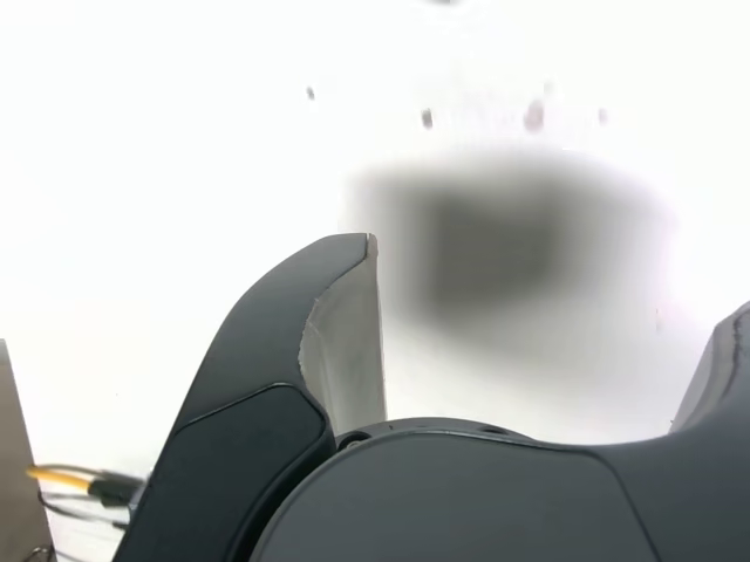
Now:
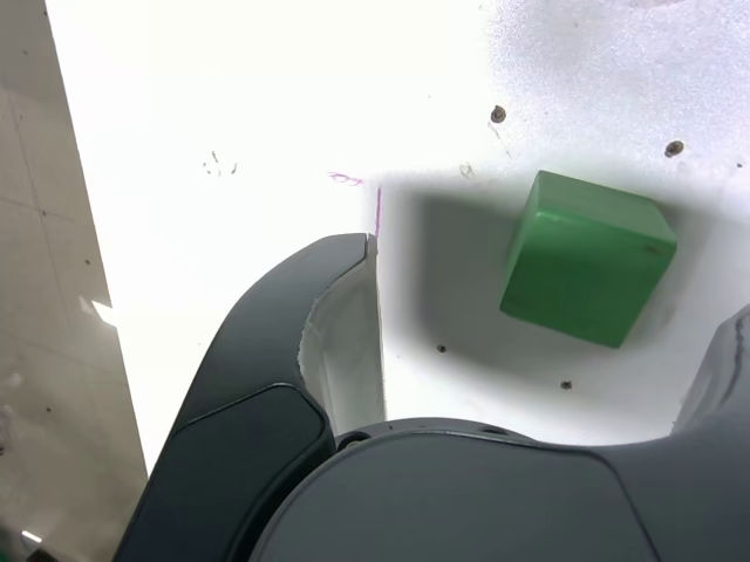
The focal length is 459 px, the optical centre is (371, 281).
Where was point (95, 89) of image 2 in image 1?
out of view
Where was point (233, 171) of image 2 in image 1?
out of view
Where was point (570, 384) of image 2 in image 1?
[430, 122]
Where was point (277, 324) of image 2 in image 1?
on the gripper
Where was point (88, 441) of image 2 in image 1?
out of view
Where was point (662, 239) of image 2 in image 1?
out of view
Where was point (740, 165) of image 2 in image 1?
out of view
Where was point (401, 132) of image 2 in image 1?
out of view
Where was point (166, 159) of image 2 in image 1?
out of view
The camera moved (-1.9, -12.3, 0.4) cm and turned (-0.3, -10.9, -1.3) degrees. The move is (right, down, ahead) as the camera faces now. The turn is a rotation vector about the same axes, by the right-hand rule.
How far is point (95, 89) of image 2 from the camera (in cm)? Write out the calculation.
In image 1: out of view, so can't triangulate
Depth by eye ≈ 21.1 cm
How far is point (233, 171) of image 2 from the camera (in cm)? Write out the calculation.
In image 1: out of view, so can't triangulate
Depth by eye ≈ 20.9 cm
